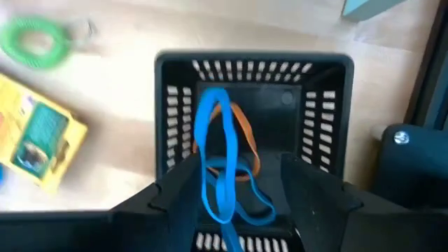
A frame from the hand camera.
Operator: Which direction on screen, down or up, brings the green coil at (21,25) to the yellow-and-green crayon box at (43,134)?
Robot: down
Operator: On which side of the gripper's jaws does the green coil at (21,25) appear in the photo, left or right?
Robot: left
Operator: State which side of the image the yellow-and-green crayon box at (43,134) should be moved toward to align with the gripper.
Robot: right
